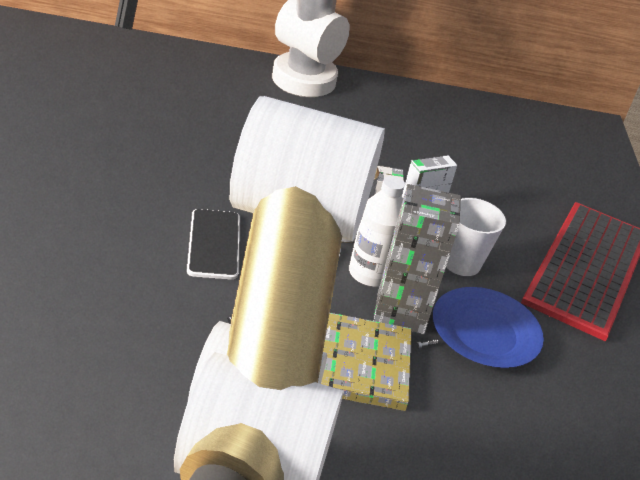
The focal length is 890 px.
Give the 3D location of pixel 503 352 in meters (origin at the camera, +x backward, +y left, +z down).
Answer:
(-1.221, -0.252, 0.155)

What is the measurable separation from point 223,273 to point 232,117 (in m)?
0.429

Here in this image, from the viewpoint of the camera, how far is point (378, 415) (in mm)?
1105

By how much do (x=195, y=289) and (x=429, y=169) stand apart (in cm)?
41.9

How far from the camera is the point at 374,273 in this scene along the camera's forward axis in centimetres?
127.6

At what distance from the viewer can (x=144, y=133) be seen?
1504 mm

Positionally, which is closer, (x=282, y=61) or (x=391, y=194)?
(x=391, y=194)

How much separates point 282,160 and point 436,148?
88.2cm

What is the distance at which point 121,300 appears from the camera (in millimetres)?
1189

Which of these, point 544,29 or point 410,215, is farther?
point 544,29

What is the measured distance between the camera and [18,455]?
3.214 feet

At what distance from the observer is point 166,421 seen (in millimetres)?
1047

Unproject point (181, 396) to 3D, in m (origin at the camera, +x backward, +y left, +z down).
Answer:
(-1.079, 0.168, 0.190)

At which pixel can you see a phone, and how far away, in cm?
[214, 244], 129.6 cm

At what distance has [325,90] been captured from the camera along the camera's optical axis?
168.5cm

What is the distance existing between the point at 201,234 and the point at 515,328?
47.4cm

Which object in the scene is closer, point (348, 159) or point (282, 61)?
point (348, 159)

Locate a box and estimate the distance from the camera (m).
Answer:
(417, 257), 1.150 m

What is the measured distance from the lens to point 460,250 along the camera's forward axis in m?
1.310
